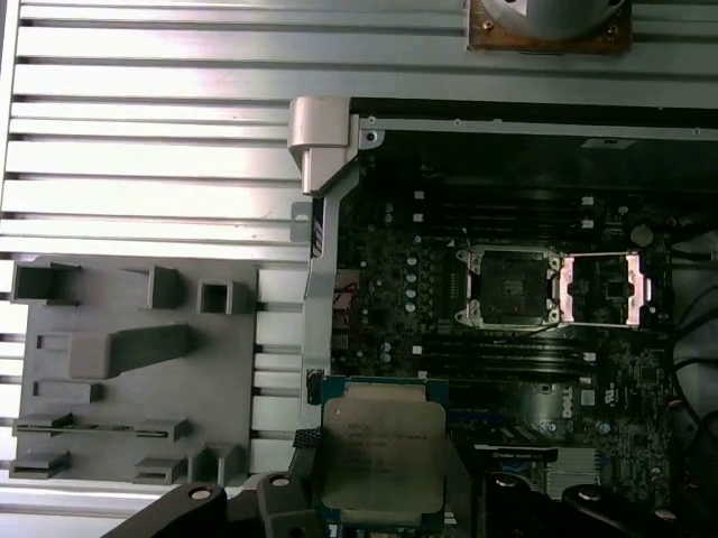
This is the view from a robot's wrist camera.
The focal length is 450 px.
[INFO] which farther the cpu at (381, 456) vs the grey holder tray at (123, 358): grey holder tray
[INFO] which farther the spot at pixel (373, 501) vs the socket at (512, 285): socket at (512, 285)
[INFO] which farther the spot at pixel (629, 109) vs the spot at pixel (611, 31): spot at pixel (611, 31)
[INFO] distance camera to the spot at pixel (131, 302) (cm): 42.0
